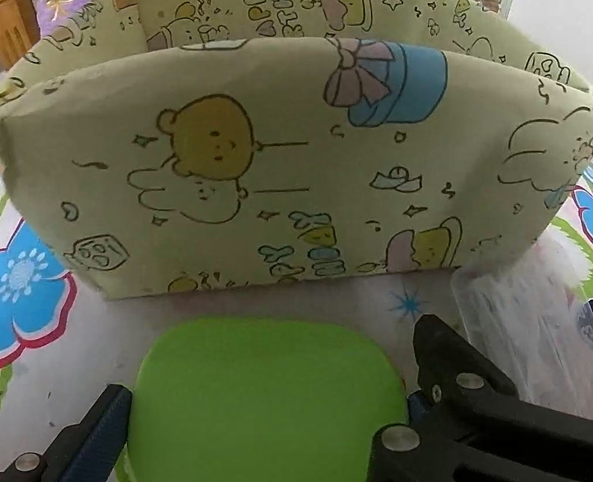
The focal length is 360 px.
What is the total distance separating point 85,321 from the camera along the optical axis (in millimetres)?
129

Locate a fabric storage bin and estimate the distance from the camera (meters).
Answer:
(292, 164), 0.084 meters

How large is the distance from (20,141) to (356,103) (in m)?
0.07

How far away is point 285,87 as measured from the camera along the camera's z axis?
0.07m

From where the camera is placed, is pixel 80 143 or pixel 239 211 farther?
pixel 239 211

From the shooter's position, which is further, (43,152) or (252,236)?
(252,236)

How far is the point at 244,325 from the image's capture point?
0.12 metres

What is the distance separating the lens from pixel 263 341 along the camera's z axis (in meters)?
0.11

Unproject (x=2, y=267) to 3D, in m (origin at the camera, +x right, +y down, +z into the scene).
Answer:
(-0.158, 0.008, 0.143)

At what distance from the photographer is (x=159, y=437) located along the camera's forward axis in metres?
0.09

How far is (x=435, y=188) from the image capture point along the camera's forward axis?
0.320ft

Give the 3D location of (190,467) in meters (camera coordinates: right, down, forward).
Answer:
(-0.030, 0.066, 0.085)

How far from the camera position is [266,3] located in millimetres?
171

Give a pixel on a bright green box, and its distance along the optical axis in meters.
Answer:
(263, 418), 0.096 meters

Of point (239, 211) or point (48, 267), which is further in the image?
point (48, 267)

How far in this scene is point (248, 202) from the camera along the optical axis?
94 millimetres

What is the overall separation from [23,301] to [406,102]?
175 millimetres

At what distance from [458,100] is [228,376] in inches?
3.96

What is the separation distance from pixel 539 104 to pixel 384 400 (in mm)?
100
